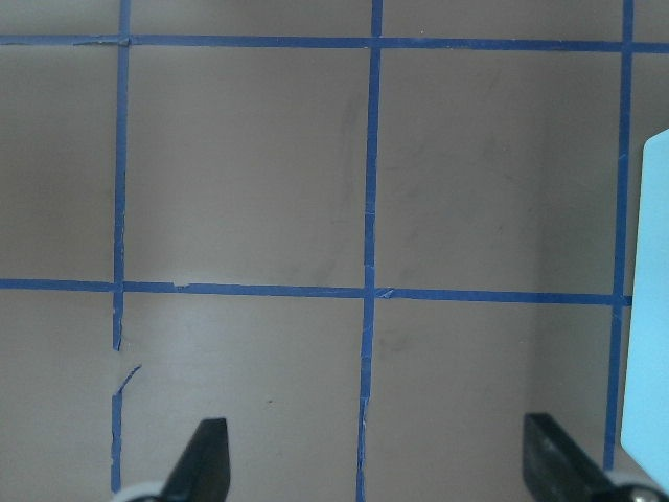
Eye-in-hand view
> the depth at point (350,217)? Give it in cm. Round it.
around 47 cm
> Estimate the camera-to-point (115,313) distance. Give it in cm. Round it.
around 48 cm
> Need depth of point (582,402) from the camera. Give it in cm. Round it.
around 47 cm
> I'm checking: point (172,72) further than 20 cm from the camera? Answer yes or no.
yes
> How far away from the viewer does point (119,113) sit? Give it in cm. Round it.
around 47 cm
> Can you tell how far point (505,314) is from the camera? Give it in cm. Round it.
around 47 cm
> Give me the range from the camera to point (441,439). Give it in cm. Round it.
around 47 cm
